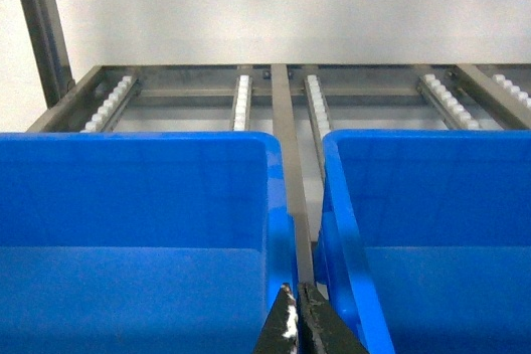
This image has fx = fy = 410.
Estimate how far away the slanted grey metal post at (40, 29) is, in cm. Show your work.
Physical span ≈ 6.5 cm
Endpoints: (29, 32), (60, 24)
Span in pixels = √((60 - 29)² + (32 - 24)²) = 32 px
Depth = focal length · physical span / span in pixels = 410 · 6.5 / 32 = 83.3 cm
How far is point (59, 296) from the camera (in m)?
0.45
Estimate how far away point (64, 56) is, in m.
0.86
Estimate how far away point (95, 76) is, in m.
0.96
